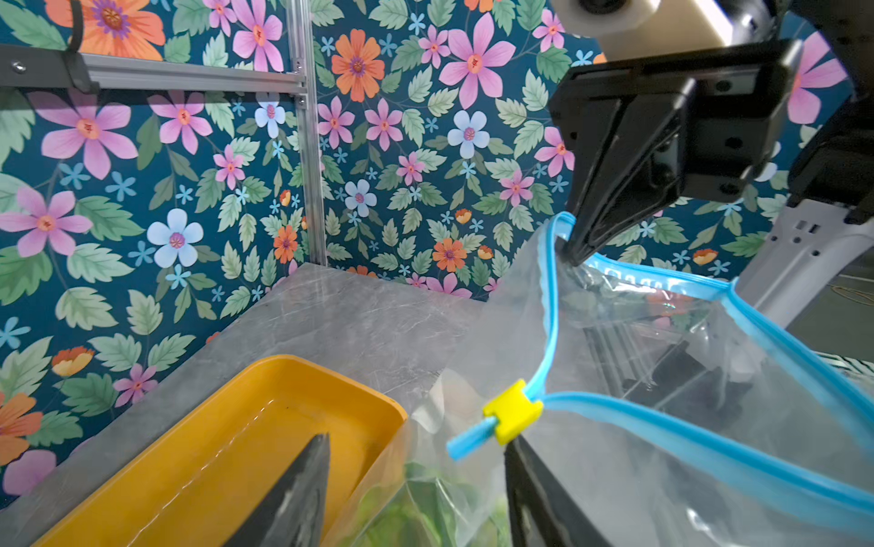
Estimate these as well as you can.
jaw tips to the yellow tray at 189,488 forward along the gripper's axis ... 0.148 m.
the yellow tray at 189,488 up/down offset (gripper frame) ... 0.279 m down.
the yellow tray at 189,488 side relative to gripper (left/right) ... Left.
